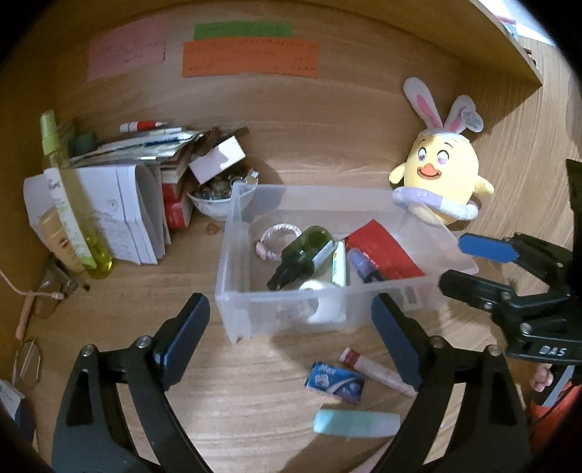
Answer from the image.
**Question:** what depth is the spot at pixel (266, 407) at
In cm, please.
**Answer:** 14.0 cm.

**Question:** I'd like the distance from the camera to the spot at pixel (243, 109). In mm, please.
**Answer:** 299 mm.

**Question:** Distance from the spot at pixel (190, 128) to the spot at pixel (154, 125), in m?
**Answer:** 0.059 m.

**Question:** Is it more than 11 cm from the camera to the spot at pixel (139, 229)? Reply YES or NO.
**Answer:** YES.

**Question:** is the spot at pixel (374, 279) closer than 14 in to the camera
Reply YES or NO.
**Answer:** YES.

